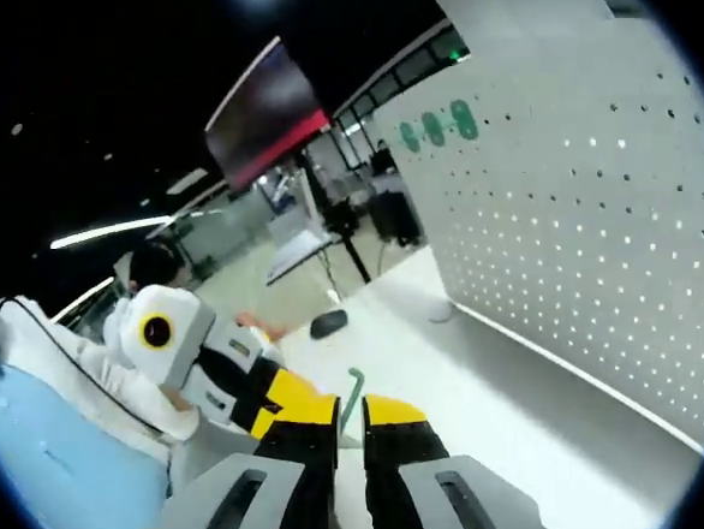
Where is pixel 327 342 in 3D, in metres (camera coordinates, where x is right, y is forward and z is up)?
(-0.054, 0.543, -0.171)

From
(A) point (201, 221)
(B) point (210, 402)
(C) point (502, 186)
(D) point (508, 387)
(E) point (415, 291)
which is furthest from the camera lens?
(A) point (201, 221)

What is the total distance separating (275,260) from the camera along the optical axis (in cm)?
97.6

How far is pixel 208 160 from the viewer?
153.41 inches

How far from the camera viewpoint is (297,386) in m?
0.13

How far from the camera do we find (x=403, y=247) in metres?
2.71

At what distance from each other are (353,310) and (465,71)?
536mm

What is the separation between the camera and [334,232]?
0.93 m

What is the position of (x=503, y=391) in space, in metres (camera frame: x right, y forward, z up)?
(0.201, 0.260, -0.164)

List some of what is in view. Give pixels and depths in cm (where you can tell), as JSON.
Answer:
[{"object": "pegboard", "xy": [586, 220]}, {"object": "white tabletop", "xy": [477, 388], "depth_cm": 28.7}, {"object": "hook", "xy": [353, 396]}]

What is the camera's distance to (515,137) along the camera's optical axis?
16.9 cm

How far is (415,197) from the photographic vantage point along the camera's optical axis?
1.247 feet

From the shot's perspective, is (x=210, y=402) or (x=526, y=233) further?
(x=526, y=233)

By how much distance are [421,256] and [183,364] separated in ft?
2.06

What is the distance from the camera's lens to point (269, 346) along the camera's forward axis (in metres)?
0.16

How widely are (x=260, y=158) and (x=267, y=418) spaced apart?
82.2cm

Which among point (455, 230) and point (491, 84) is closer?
point (491, 84)

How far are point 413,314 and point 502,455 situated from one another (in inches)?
12.94
